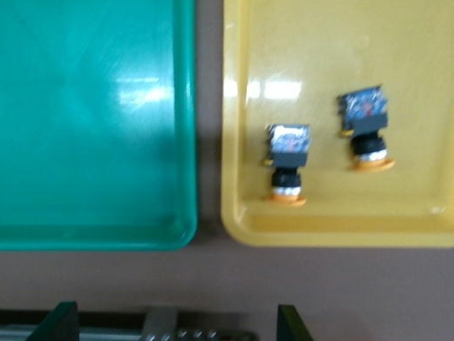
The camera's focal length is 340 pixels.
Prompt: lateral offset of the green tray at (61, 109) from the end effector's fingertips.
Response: 13.2 centimetres to the left

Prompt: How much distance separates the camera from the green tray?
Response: 34.3 centimetres

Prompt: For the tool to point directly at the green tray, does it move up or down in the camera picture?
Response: Up

